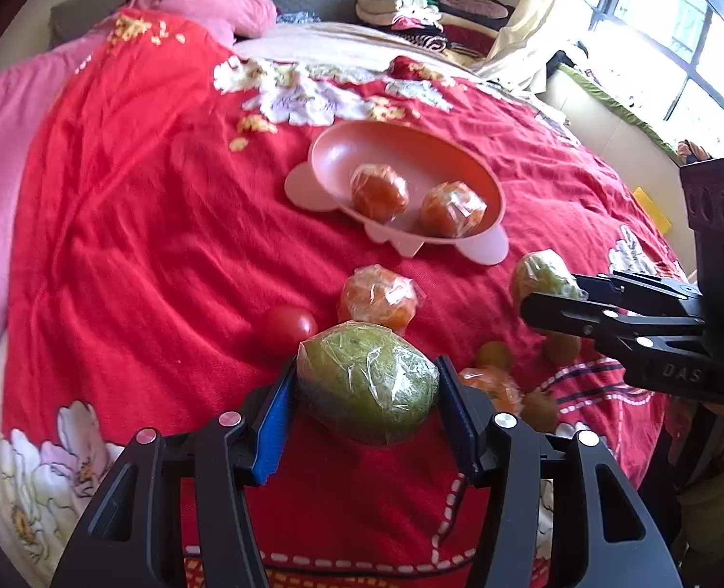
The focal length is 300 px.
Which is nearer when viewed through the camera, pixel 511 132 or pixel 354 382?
pixel 354 382

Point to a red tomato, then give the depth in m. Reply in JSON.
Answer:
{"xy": [289, 328], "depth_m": 0.130}

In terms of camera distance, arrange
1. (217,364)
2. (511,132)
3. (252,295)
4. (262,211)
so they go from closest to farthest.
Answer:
(217,364) → (252,295) → (262,211) → (511,132)

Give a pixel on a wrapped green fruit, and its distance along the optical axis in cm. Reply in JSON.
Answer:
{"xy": [366, 388], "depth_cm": 8.9}

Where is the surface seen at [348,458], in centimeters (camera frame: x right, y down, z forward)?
(-0.6, 7.0, 11.3)

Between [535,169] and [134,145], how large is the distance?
0.431 meters

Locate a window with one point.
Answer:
(678,47)

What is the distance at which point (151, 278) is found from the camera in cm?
14.3

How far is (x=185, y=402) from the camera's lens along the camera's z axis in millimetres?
105

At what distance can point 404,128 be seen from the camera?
0.781ft

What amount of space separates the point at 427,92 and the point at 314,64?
26.6 centimetres

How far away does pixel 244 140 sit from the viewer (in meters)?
0.216

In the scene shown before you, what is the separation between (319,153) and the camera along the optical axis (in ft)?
0.663

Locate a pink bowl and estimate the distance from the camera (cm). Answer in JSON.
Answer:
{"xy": [328, 152], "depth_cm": 20.9}

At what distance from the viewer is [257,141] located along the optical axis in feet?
0.710

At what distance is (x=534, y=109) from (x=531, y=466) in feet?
2.317

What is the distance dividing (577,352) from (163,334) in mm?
242

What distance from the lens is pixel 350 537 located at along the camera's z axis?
9.2 cm

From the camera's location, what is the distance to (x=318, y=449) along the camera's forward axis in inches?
4.41

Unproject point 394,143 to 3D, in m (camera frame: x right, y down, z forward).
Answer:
(0.029, -0.134, 0.240)

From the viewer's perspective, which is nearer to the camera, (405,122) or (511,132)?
(405,122)
